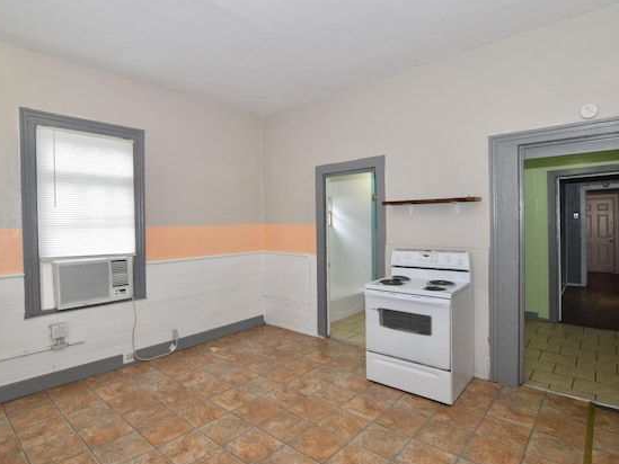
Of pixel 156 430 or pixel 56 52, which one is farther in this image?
pixel 56 52

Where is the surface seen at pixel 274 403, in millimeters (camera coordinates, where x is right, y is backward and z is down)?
(-273, -2748, 1331)

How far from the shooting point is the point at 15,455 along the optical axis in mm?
2102

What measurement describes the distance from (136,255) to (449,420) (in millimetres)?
3068

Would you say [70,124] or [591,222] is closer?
[70,124]

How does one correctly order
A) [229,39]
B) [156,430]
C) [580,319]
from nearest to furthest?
[156,430]
[229,39]
[580,319]

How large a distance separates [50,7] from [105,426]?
113 inches

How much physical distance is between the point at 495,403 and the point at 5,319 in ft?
12.7

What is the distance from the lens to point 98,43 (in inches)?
111

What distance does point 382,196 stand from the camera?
3.72 m

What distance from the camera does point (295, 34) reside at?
2.82 metres

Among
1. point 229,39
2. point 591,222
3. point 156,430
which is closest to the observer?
point 156,430

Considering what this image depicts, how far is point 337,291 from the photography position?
500cm

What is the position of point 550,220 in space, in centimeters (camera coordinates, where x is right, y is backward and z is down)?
(315, -482, -15)

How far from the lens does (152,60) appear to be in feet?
10.3

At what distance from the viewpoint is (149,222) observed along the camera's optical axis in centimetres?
363

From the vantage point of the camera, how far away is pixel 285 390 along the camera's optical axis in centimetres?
297

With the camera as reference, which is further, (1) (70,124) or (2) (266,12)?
(1) (70,124)

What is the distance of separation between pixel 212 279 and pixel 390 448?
2707mm

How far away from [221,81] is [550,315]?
502 centimetres

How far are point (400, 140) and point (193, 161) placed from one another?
229 cm

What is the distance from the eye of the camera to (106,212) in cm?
328

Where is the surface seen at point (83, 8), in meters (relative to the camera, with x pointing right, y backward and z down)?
(-1.52, -2.36, -1.51)
